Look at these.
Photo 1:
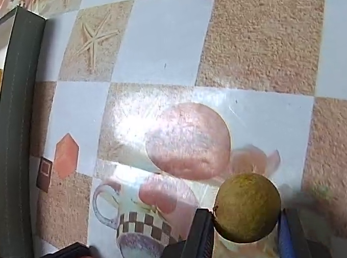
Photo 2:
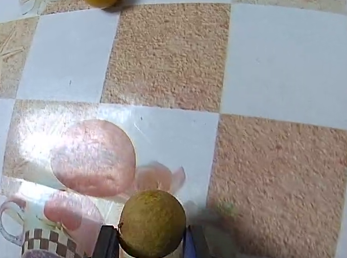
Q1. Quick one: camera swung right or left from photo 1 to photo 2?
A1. right

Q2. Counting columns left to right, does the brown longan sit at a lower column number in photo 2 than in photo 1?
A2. yes

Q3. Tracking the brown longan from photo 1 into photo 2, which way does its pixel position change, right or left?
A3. left

